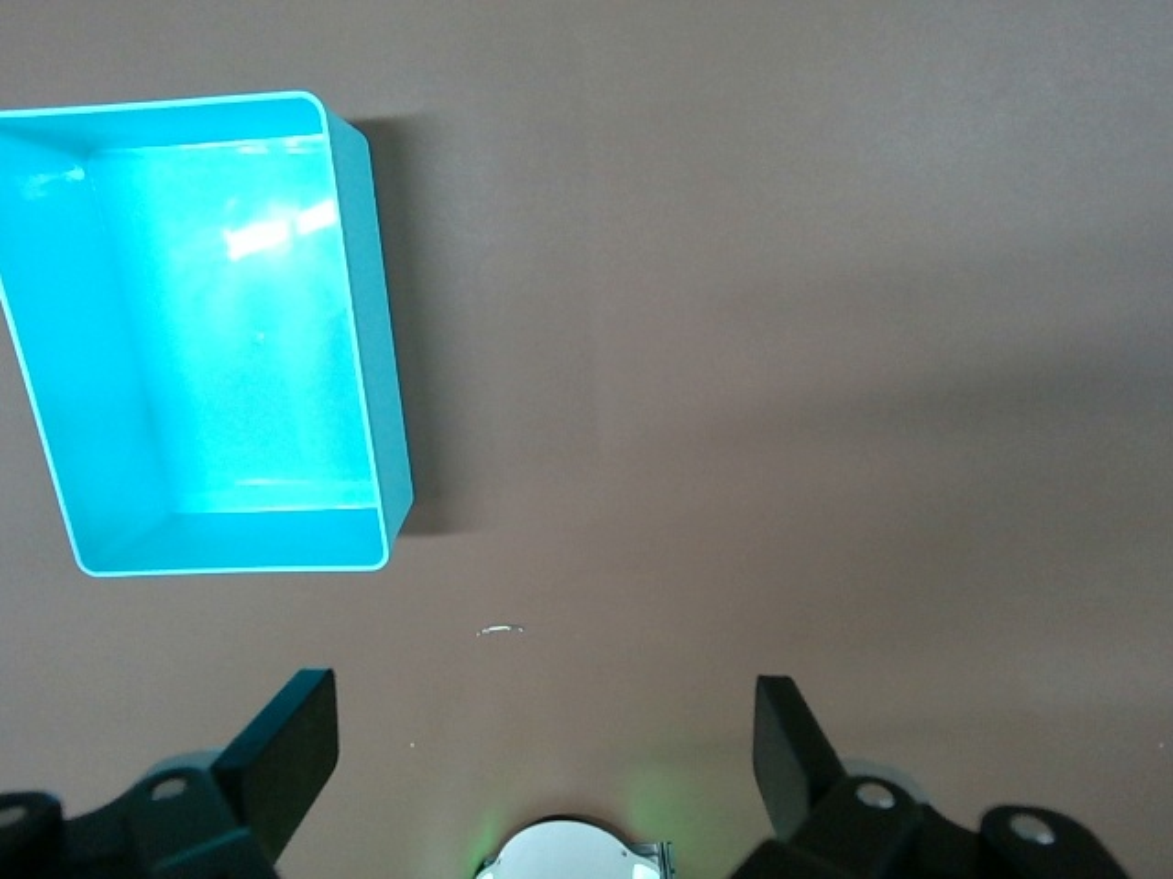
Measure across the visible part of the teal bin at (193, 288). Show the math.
Actual size ≈ 32.8 cm
Edges: (186, 99), (217, 570)
Size in the image = √((217 − 186)² + (570 − 99)²) = 472 px
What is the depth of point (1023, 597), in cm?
61.2
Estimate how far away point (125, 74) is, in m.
0.522
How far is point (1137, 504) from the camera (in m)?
0.584
